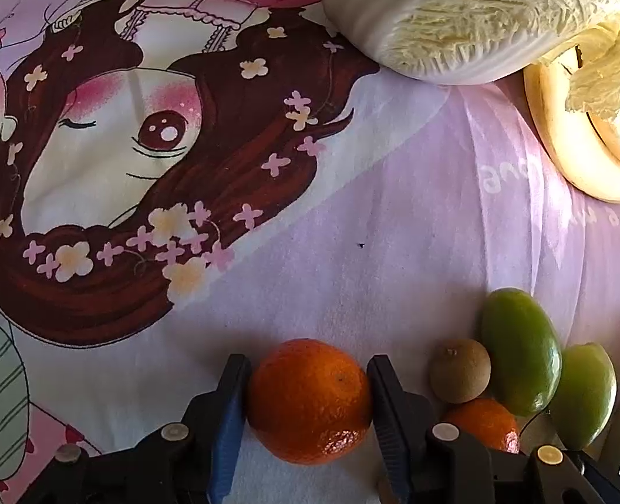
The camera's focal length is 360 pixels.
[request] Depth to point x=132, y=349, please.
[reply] roughly 113 millimetres
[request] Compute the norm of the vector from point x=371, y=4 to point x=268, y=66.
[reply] roughly 55 millimetres
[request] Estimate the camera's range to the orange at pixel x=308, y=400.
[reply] roughly 93 millimetres
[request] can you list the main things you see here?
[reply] orange citrus fruits, green fruits, small brown fruit, leafy cabbage, bananas, printed cloth, gripper
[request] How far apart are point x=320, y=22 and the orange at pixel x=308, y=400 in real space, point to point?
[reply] roughly 178 millimetres
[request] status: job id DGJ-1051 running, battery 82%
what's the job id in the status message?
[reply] the job id is DGJ-1051.
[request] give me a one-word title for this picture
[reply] produce
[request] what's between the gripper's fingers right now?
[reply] there's a round orange citrus fruit between the fingers.
